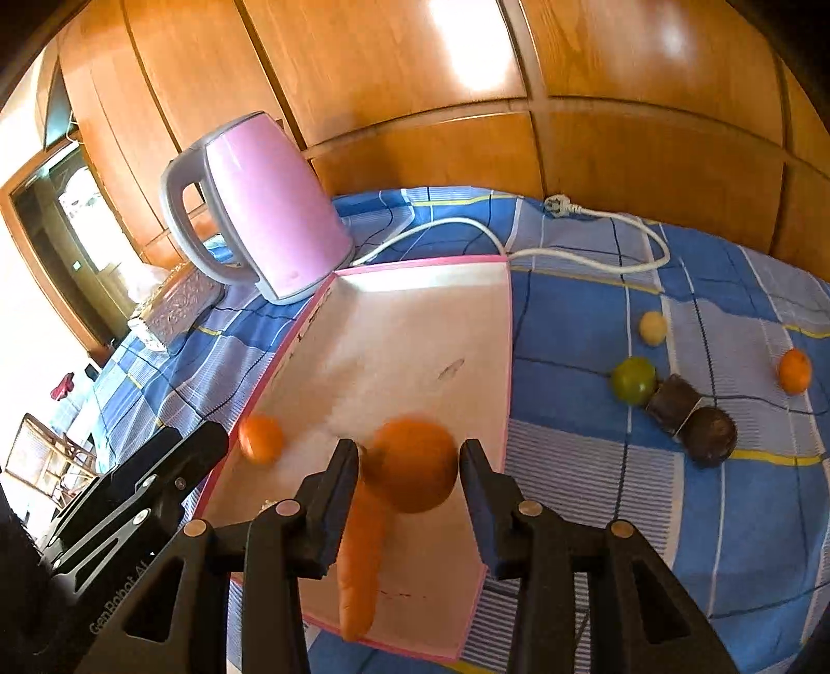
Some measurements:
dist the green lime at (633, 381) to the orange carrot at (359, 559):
19.0 centimeters.
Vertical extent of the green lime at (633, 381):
2.4 centimeters.
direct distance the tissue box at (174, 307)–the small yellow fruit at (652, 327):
63.5 centimeters.
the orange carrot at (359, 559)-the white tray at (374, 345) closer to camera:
The orange carrot.
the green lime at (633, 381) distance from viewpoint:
16.5 centimeters.
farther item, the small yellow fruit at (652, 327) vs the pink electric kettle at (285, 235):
The pink electric kettle.
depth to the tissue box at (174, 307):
42.9 centimeters.
